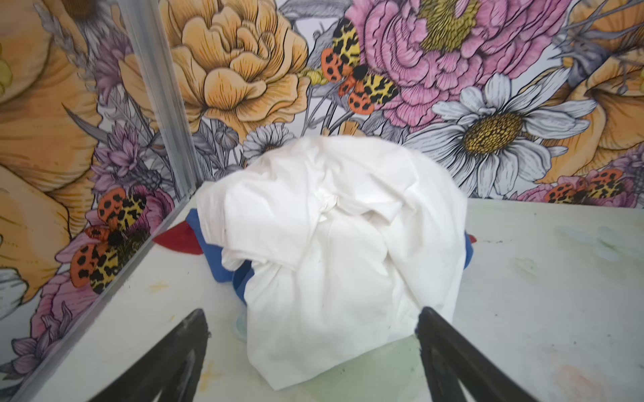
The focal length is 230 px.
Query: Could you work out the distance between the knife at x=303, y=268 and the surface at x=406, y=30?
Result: Not in this picture
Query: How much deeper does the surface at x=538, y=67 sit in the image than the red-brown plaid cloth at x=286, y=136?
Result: Not found
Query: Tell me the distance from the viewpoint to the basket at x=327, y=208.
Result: Not in the image
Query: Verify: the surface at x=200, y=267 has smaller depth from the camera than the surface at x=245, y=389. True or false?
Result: False
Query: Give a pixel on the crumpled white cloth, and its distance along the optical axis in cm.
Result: x=331, y=226, 25.6 cm
